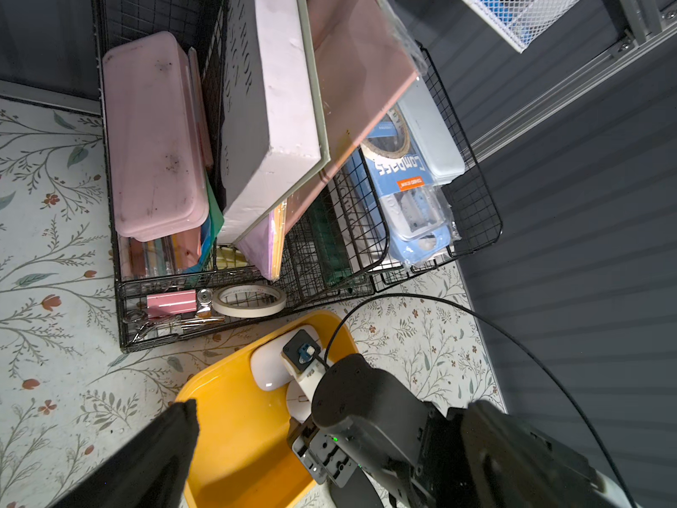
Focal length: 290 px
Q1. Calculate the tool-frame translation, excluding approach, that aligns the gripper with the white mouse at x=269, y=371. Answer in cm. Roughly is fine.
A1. Go 7 centimeters left and 20 centimeters down.

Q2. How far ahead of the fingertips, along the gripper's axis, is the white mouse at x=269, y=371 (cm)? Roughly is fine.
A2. Looks like 20 centimeters.

